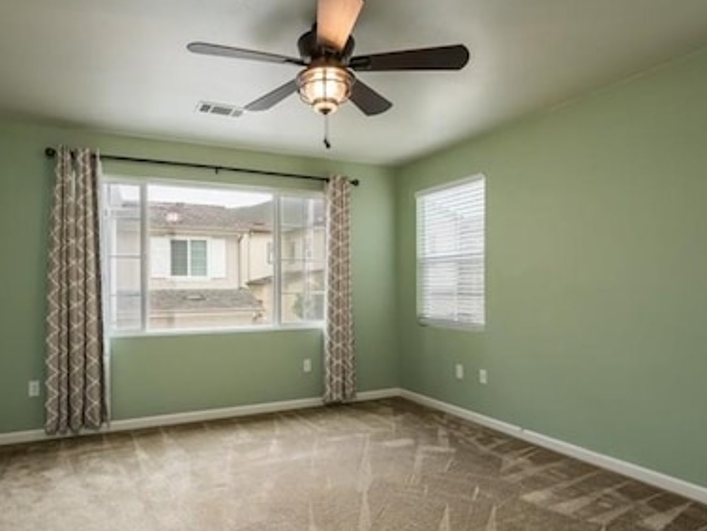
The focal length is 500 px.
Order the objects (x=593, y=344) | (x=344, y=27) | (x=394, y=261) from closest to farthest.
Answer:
(x=344, y=27) → (x=593, y=344) → (x=394, y=261)

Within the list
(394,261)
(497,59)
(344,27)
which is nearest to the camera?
(344,27)

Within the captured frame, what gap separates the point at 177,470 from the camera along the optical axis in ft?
10.5

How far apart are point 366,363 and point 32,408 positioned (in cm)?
318

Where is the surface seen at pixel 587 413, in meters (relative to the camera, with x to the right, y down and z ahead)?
(1.61, 1.05, 3.65)

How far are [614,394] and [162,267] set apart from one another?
3.64m

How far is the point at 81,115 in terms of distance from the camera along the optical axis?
12.0 ft

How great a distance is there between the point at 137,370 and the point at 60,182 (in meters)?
1.68

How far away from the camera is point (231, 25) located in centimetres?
252

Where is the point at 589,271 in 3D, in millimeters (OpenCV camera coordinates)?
(1614, 53, 3697)

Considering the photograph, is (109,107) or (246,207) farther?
(246,207)

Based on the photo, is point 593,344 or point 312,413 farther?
point 312,413

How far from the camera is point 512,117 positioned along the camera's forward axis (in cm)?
416

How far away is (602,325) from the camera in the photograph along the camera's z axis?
3.59 meters

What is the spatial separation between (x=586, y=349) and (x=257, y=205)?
3068 mm

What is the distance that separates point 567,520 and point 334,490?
126 cm

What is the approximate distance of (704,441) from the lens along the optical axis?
304cm

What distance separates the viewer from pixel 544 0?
2504 millimetres

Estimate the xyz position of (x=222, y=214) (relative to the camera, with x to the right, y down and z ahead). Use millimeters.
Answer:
(-1275, -475, 4669)

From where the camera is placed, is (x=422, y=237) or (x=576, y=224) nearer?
(x=576, y=224)

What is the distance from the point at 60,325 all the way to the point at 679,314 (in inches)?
169

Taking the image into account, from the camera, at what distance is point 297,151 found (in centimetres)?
486

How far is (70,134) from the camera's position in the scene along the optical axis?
396 cm
